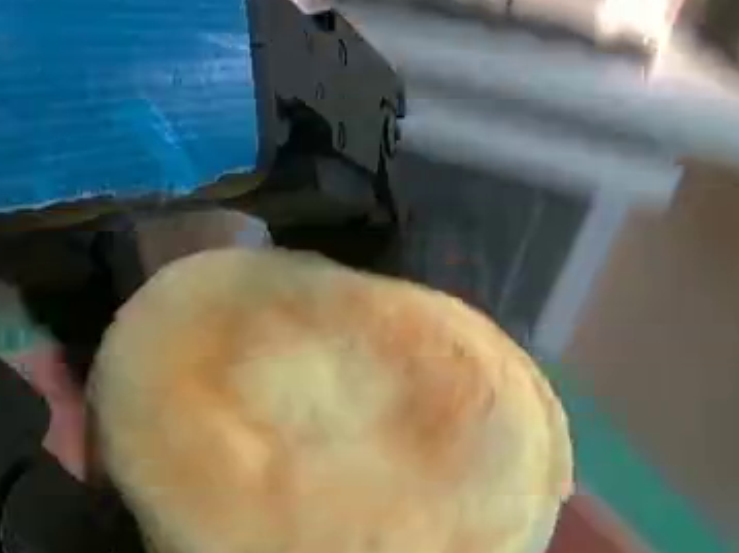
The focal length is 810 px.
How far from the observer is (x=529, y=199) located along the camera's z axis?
1.091 metres

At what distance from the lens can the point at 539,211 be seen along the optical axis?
109.3 centimetres

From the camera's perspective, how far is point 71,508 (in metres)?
0.090

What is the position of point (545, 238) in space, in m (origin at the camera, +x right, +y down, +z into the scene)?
(0.227, -0.049, 1.104)

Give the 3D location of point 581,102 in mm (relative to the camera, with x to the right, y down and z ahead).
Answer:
(228, -190, 929)

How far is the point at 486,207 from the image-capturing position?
1.123 metres

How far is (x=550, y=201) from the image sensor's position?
1.082m

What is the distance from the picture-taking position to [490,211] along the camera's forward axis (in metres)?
1.122

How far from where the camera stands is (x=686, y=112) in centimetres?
92.9

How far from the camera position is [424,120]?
95.4cm

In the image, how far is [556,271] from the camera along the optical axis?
111.5 cm
